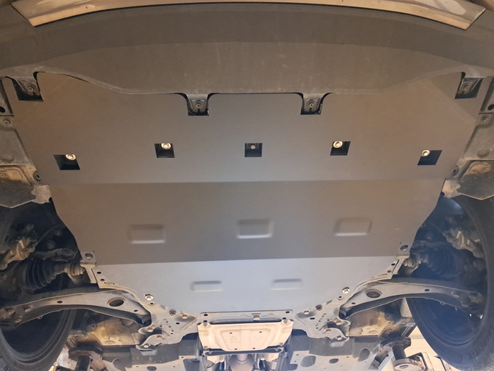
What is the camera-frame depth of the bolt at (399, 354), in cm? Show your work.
Opposite edges: (397, 345), (400, 359)
Real span parallel to the image plane ~ 6.4 cm
Span in pixels = sqrt((400 - 397)**2 + (359 - 345)**2) = 14 px
Focal length ~ 340 px
Distance = focal length * real span / span in pixels = 340 * 6.4 / 14 = 155.4 cm
